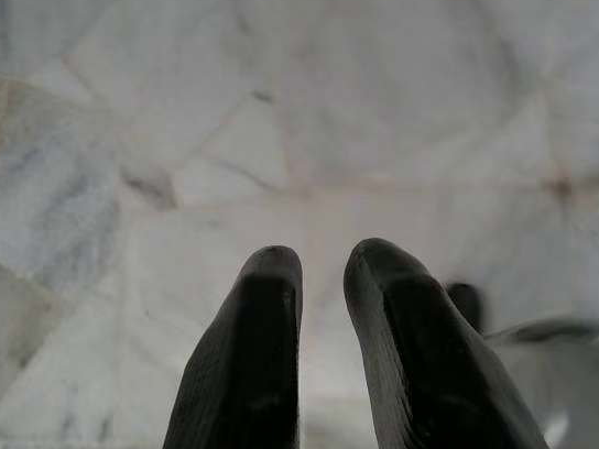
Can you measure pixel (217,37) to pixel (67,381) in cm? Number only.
67
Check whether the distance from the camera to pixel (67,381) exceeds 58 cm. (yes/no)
Yes
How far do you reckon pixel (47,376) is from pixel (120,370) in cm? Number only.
15
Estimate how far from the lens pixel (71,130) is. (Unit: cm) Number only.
82
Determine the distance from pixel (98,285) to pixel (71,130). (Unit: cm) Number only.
30
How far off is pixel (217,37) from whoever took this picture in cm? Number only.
79
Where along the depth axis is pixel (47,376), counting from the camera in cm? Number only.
80
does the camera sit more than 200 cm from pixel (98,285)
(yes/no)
No
